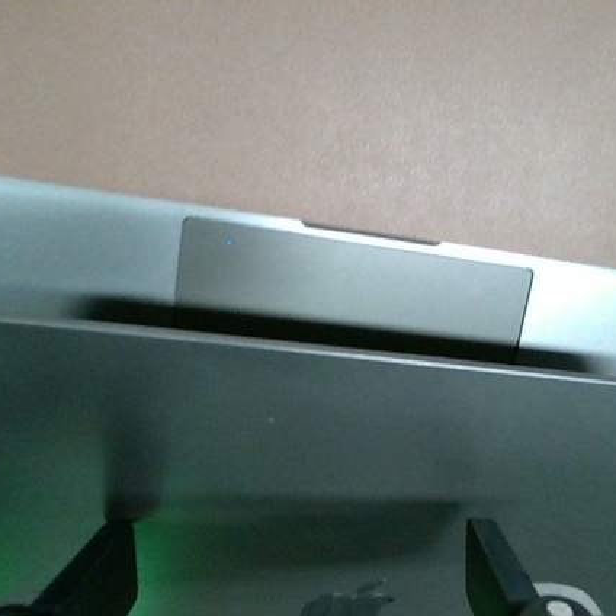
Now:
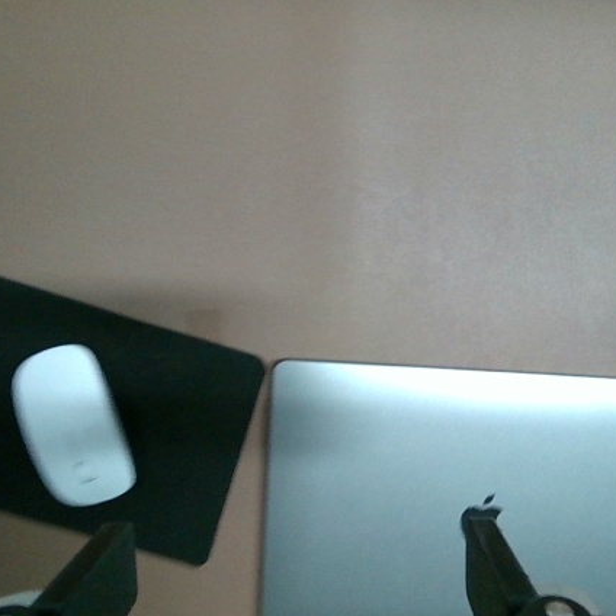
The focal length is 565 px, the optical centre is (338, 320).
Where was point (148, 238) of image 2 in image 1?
out of view
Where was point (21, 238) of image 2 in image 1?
out of view
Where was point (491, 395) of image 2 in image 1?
[369, 281]
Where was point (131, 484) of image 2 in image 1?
out of view
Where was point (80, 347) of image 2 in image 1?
out of view
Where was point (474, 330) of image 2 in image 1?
[347, 156]
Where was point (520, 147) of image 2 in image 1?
out of view
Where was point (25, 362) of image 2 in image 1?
out of view
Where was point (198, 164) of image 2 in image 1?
out of view
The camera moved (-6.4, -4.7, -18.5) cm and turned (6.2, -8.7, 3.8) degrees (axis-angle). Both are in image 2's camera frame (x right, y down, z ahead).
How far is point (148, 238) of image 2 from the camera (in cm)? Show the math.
Same point in image 1: out of view, so can't triangulate
Estimated depth ~ 38.8 cm
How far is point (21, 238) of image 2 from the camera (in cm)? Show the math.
Same point in image 1: out of view, so can't triangulate
Estimated depth ~ 38.6 cm
